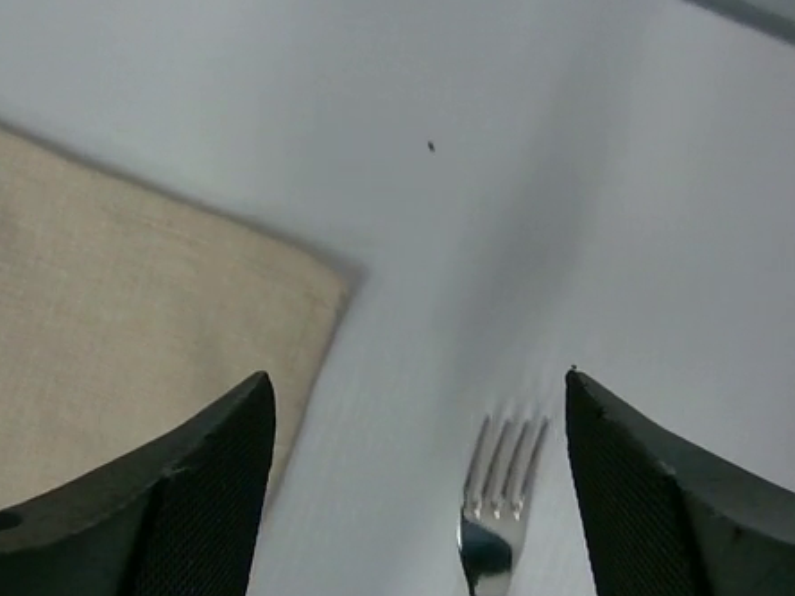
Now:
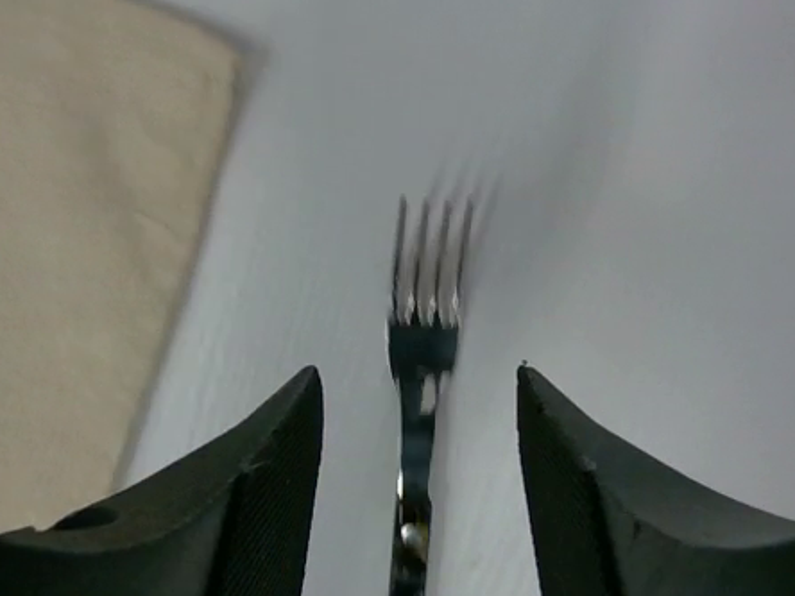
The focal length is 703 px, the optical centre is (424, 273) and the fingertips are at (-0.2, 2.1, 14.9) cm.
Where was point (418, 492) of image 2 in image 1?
out of view
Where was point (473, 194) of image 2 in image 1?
[544, 410]
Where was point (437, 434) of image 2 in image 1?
out of view
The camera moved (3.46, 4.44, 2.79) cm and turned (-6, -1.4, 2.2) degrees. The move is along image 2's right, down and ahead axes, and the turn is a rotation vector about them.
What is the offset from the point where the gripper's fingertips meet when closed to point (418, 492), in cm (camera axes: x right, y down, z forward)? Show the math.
In image 1: out of view, so can't triangulate
Estimated depth ~ 24.0 cm
Right of the camera = (x - centre x) * depth / focal length = (418 - 424) * 24.0 / 703 = -0.2 cm
Down from the camera = (y - centre y) * depth / focal length = (492 - 273) * 24.0 / 703 = 7.5 cm
Offset = (right, down, depth) - fingertips = (-0.2, 7.5, 24.0) - (-0.2, 2.1, 14.9) = (0.0, 5.4, 9.1) cm
Would closing now pinch that exact spot? no
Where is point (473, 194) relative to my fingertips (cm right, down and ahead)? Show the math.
In image 1: (544, 410)
Lens distortion: small
Without the rotation = (544, 410) rotated by (6, 1.4, -2.2) degrees = (564, 330)
Shift in y = 330 - 194 = 136 px
Pixels from centre = 330 - 273 = 57 px
Depth = (focal length * move down - pixels from centre * move ahead) / shift = (703 * 4.44 - 57 * 2.79) / 136 = (3121.32 - 159.03) / 136 = 2962.29 / 136 = 21.8 cm
Right of the camera = (x - centre x) * depth / focal length = (473 - 424) * 21.8 / 703 = 1.5 cm
Down from the camera = (y - centre y) * depth / focal length = (194 - 273) * 21.8 / 703 = -2.4 cm
Offset = (right, down, depth) - fingertips = (1.5, -2.4, 21.8) - (-0.2, 2.1, 14.9) = (1.7, -4.5, 6.9) cm
Would closing now pinch that exact spot? no
